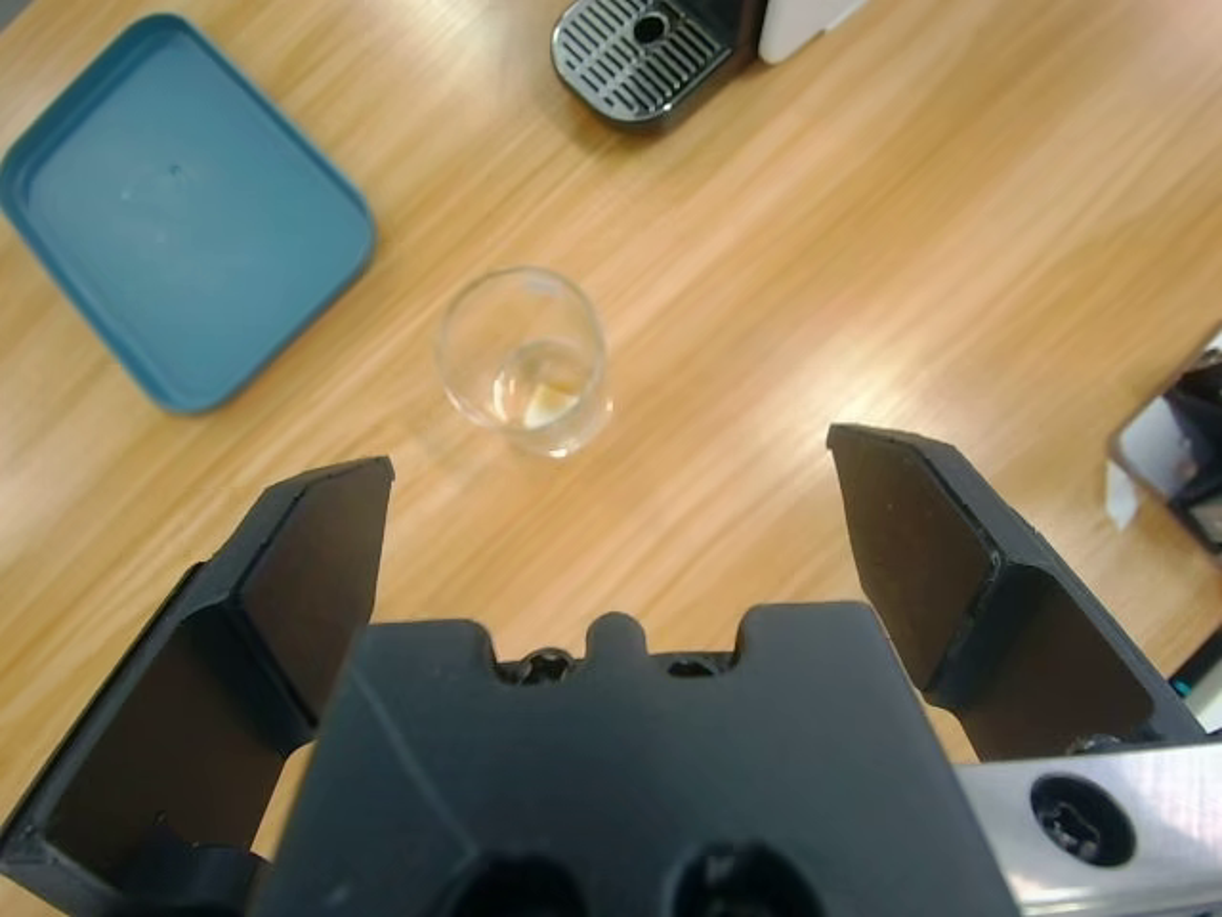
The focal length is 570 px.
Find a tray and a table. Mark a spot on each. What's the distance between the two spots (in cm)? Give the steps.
Tray: pixel (178, 205), depth: about 33.7 cm
Table: pixel (915, 251), depth: about 31.0 cm
Offset in the image plane: about 43.0 cm
Depth offset = 33.7 - 31.0 = 2.7 cm
Distance = sqrt(offset in the image plane^2 + depth offset^2) = sqrt(43.0^2 + 2.7^2) = 43.1 cm
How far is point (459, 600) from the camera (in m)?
0.312
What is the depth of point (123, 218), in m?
0.339
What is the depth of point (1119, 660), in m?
0.062
